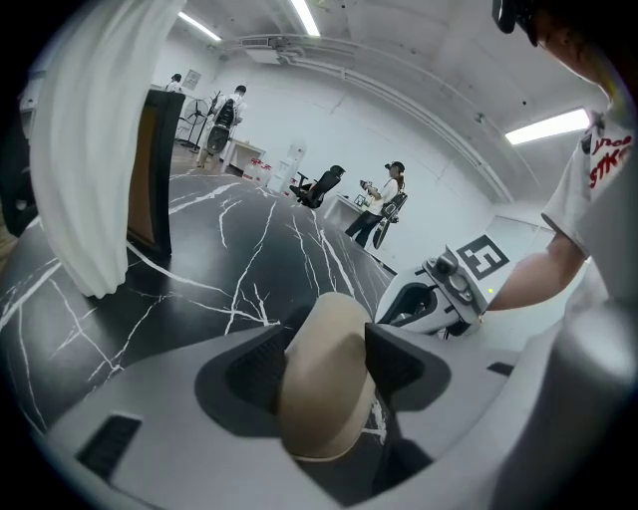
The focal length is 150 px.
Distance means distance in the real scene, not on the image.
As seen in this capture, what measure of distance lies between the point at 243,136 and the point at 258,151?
752 mm

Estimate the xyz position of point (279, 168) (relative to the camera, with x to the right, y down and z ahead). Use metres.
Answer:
(-0.864, -1.690, 2.733)

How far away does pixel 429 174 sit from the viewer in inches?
92.90

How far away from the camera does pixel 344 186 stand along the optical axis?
9.130 ft

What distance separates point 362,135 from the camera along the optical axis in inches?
94.74

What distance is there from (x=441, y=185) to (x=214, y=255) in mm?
3557

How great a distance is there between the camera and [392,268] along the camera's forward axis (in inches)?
118.57

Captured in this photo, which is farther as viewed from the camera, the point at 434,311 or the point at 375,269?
the point at 375,269

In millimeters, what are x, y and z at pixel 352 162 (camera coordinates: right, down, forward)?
(576, -1735, 2616)

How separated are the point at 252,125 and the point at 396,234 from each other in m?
4.04

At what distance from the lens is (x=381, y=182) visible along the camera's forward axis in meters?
2.62

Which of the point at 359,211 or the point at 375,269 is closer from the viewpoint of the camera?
the point at 375,269

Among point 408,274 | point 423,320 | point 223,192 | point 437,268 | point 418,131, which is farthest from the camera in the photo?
point 418,131

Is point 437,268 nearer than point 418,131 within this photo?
Yes

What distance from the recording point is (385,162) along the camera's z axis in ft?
8.17

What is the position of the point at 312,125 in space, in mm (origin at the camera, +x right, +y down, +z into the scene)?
(-203, -2589, 2495)

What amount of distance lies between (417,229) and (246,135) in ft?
14.13

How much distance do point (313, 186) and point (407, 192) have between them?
178.5 centimetres

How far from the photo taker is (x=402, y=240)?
2.82m

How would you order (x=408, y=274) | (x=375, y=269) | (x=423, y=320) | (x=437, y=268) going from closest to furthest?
1. (x=423, y=320)
2. (x=437, y=268)
3. (x=408, y=274)
4. (x=375, y=269)

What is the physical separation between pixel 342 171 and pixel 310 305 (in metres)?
2.56

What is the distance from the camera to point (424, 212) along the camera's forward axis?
257.8 cm

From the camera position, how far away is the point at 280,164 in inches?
106.74
